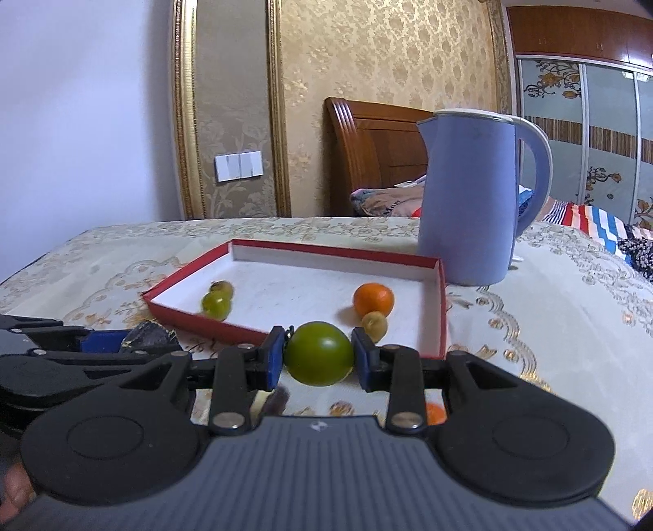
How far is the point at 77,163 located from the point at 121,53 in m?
0.420

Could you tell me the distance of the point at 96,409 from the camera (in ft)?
0.160

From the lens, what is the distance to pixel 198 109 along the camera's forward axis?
88.5 centimetres

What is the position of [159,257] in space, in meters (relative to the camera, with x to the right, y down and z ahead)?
(-0.299, -0.003, 0.522)

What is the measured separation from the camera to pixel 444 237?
393 millimetres

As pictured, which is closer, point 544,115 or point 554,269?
point 554,269

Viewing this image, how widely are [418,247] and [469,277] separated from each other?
0.100 meters

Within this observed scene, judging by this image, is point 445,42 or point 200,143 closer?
point 200,143

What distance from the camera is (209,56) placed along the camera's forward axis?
0.838 meters

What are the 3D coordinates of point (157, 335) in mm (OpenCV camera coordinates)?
(-112, 53, 187)

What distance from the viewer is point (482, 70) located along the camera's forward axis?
1.927 meters

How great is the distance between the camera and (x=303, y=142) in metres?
1.209

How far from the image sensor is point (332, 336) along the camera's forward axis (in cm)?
12.9

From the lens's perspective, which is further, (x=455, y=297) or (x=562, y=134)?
(x=562, y=134)

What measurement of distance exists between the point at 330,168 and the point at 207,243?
2.948 ft

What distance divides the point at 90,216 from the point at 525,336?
3.887 feet

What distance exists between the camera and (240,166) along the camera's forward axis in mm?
1038
